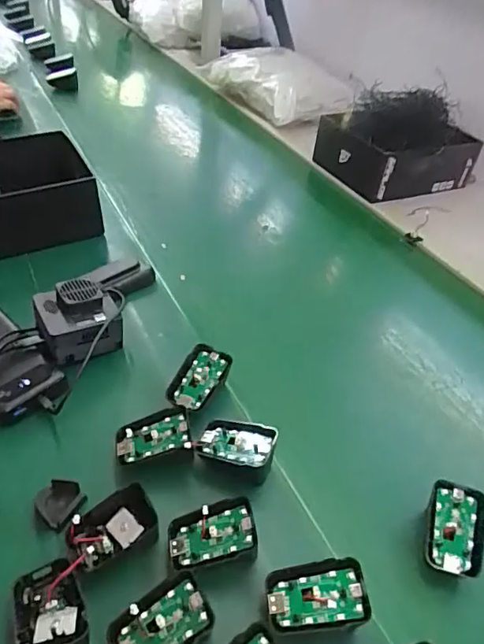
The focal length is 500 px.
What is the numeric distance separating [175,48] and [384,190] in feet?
3.70

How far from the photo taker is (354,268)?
3.613 feet

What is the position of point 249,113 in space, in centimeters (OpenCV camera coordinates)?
(1.9, -51.6, 123.0)

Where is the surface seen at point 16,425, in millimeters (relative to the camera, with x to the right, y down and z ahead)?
(-214, 98, 472)

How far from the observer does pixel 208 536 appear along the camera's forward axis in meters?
0.38

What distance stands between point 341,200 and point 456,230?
0.763 feet

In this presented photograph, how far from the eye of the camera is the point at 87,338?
1.695 ft

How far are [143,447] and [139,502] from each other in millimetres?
55

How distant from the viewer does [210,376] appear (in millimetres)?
495

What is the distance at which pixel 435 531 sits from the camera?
1.323ft

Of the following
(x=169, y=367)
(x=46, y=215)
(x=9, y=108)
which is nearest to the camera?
(x=169, y=367)

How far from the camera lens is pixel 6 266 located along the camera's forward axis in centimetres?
66.1

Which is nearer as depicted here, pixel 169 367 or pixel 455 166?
pixel 169 367

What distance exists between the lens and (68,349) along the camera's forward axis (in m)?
0.51

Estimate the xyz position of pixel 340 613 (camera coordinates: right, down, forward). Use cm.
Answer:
(6.8, 20.0, 34.0)

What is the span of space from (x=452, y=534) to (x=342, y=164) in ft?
2.33

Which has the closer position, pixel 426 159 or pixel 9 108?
pixel 426 159

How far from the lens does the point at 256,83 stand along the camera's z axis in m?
1.16

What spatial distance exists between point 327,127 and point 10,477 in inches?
32.06

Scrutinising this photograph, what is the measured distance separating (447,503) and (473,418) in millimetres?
137

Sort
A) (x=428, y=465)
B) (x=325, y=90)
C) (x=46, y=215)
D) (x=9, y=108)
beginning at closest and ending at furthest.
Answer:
(x=428, y=465) < (x=46, y=215) < (x=9, y=108) < (x=325, y=90)

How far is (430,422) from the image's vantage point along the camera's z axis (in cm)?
53.2

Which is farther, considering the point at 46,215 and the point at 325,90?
the point at 325,90
